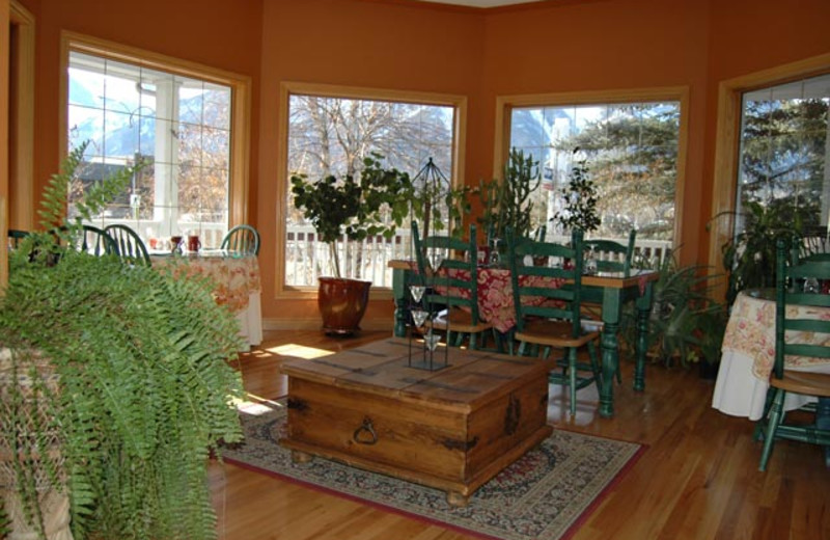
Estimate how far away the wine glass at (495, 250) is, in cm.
489.1
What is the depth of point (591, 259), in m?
4.158
